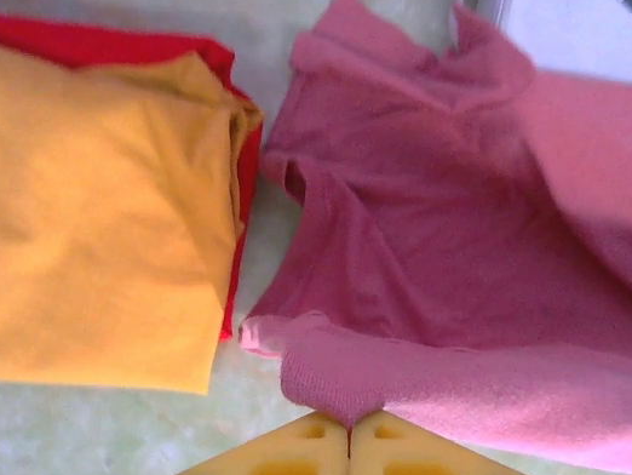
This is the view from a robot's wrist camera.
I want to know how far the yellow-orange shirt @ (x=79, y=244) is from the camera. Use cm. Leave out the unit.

31.4

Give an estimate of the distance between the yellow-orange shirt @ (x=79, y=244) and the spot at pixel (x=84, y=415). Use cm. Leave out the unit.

14.5

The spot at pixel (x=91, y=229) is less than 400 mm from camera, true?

yes

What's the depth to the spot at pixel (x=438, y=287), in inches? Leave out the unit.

15.8

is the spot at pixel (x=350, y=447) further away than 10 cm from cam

no

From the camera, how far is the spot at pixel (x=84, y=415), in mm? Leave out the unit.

369

